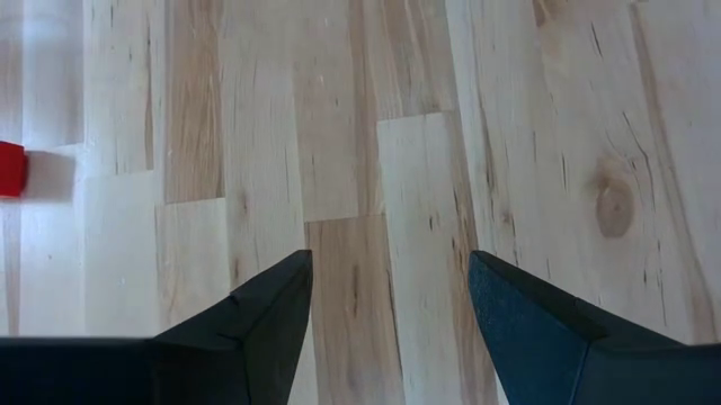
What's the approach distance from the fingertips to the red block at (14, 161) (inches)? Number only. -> 4.4
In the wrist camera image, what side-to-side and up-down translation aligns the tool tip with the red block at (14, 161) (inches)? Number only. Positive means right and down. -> (-8.6, -0.3)
